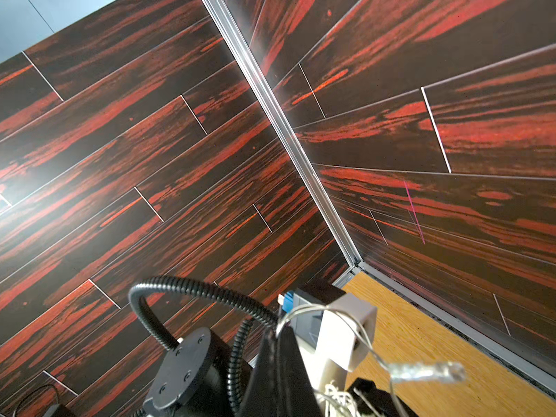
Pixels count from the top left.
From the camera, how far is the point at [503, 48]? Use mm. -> 201
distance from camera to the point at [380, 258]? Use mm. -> 690
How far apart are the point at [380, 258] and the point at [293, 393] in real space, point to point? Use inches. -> 27.5
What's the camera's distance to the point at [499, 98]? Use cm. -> 22.3
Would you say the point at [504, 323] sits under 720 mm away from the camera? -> yep
